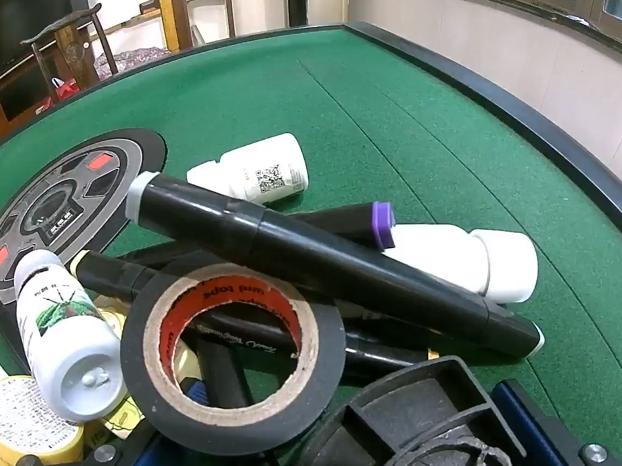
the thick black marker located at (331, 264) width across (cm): 1.6
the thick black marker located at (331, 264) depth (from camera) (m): 0.087
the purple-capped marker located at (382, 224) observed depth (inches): 3.7
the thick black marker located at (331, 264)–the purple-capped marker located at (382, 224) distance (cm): 2.0
